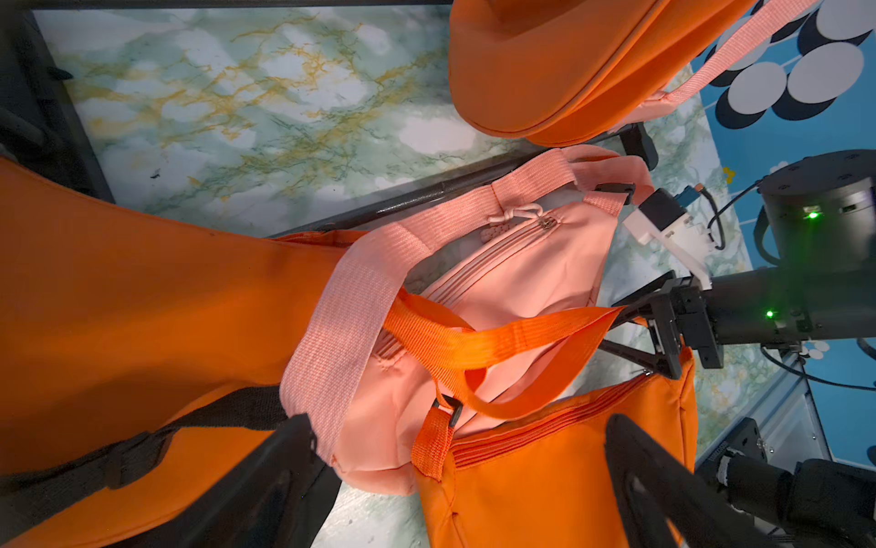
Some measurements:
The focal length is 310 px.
### Determine how far the end effector tips are from the strap at (x=330, y=358). Round it.
4 in

### How far must I push the gripper forward so the fingertips line up with the pink bag at (x=534, y=272)? Round it.
8 in

### Please say if the pink bag at (x=534, y=272) is on the left or right of the tool.
right

